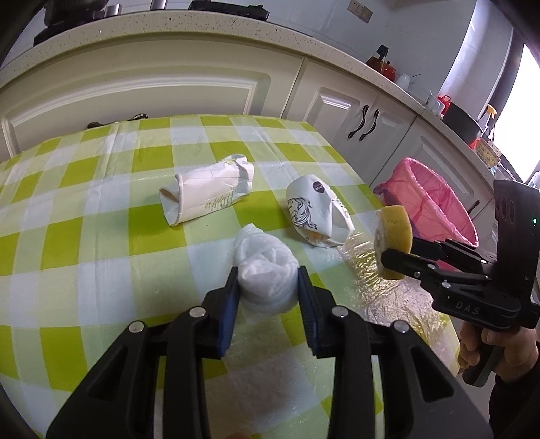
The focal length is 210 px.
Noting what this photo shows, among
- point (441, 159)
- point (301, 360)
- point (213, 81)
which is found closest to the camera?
point (301, 360)

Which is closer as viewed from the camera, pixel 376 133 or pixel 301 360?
pixel 301 360

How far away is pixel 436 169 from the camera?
1.960ft

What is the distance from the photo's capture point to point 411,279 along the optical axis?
238 millimetres

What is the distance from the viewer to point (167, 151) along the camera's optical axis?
0.253 m

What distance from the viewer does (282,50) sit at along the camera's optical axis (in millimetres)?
304

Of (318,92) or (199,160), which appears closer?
(199,160)

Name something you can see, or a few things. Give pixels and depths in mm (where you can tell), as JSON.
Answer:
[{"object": "sponge", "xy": [395, 226], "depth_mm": 158}, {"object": "crumpled white tissue wad", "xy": [263, 260]}, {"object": "checked tablecloth", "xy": [84, 236]}]

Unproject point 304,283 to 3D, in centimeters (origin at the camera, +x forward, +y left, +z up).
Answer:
(10.4, -1.9, -3.2)

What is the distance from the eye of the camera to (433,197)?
39.5 centimetres

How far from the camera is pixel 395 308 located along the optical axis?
20.0 cm

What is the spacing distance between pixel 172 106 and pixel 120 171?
0.197 meters

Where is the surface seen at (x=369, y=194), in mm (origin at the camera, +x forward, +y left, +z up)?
(335, -177, 50)

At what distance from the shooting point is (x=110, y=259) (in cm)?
14.5

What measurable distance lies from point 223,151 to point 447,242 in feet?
1.028

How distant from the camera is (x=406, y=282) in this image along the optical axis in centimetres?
23.0

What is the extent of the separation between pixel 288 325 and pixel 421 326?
192mm

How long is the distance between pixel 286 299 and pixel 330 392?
111mm
